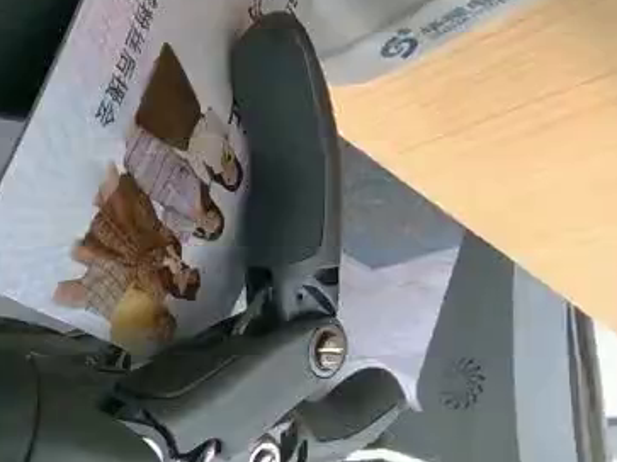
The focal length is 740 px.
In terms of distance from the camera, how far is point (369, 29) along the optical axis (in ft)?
0.57

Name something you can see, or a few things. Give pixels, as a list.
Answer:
- card (143, 107)

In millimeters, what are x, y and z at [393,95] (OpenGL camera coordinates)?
(27, 45, -241)

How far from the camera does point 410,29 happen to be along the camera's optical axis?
0.17 metres

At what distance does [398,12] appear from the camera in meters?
0.17

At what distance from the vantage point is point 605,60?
0.22 meters

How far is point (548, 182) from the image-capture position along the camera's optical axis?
28.0 cm

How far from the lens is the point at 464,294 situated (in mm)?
1352

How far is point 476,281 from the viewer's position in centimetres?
134.5

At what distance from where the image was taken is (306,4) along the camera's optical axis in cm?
15.9
